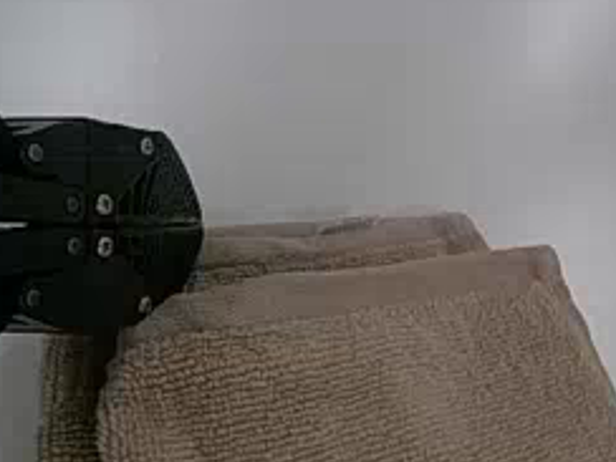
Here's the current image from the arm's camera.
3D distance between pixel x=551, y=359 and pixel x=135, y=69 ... 217 millimeters.
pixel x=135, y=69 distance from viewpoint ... 241 millimeters.
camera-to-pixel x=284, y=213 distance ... 228 millimeters.
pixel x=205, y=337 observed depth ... 174 millimeters.
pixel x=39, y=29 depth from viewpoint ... 238 millimeters.
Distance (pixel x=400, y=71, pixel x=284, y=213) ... 117 millimeters.
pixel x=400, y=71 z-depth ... 292 millimeters.
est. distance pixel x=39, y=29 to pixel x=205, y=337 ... 153 millimeters.
